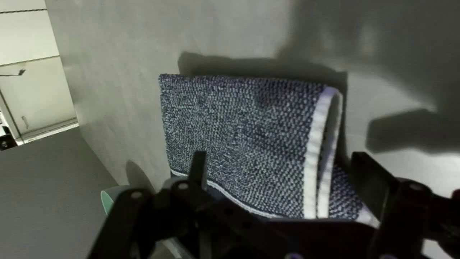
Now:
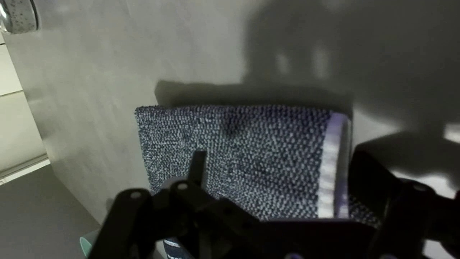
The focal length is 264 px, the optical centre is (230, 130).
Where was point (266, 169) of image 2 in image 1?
[265, 134]
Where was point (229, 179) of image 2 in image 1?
[234, 142]
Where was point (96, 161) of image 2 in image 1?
[120, 125]
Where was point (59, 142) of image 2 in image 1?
[88, 105]
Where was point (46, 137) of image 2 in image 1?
[77, 102]
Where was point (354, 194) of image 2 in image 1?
[339, 161]
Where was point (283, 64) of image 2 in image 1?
[292, 41]
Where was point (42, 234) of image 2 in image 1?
[68, 188]
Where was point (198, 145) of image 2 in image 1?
[210, 110]
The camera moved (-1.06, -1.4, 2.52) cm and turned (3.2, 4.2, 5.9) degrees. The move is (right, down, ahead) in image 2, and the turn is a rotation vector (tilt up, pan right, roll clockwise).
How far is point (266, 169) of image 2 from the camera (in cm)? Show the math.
Match in image 1: (265, 134)
Lens distortion: small
Without the rotation = (265, 134) rotated by (-3.2, -4.2, -5.9) degrees = (247, 146)
Disparity in y = 146 − 169 = -23 px
Pixels from centre = 146 − 130 = 16 px
Depth = (focal length × move down − pixels from centre × move ahead) / disparity = (264 × (-1.4) − 16 × 2.52) / (-23) = (-369.6 − 40.32) / (-23) = -409.92 / (-23) = 17.8 cm
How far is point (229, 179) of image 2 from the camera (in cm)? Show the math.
Match in image 1: (234, 142)
Lens distortion: small
Without the rotation = (234, 142) rotated by (-3.2, -4.2, -5.9) degrees = (217, 157)
Disparity in y = 157 − 179 = -22 px
Pixels from centre = 157 − 130 = 27 px
Depth = (focal length × move down − pixels from centre × move ahead) / disparity = (264 × (-1.4) − 27 × 2.52) / (-22) = (-369.6 − 68.04) / (-22) = -437.64 / (-22) = 19.9 cm
